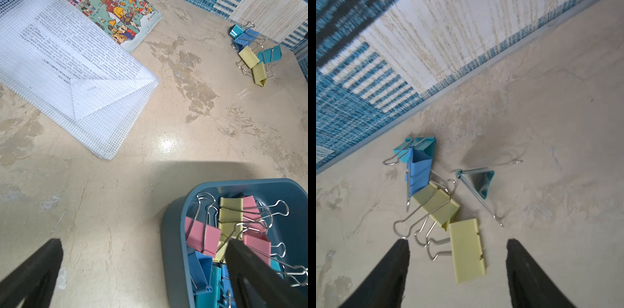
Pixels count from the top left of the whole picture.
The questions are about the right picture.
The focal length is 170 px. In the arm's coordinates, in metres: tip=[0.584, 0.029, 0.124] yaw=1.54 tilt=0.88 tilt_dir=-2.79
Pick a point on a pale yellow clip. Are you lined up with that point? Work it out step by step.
Pale yellow clip: pixel (467, 250)
Where the gripper would land if lowered straight down: (498, 235)
Gap right in the image ≈ -0.029 m
Gap up in the image ≈ -0.014 m
Image right, in the arm's axes = (cos(yaw), sin(yaw)) = (cos(1.54), sin(1.54)) = (0.031, 1.000)
Image up, in the arm's axes = (-sin(yaw), cos(yaw)) = (-1.000, 0.031)
Move = gap right × image right + gap up × image up = -0.029 × (0.031, 1.000) + (-0.014) × (-1.000, 0.031) = (0.013, -0.029) m
New position = tip + move = (0.584, 0.029) + (0.013, -0.029) = (0.597, 0.000) m
Distance to move = √(0.013² + (-0.029)²) = 0.032 m
Lined up (within 0.02 m)? 0.032 ≥ 0.02, so no
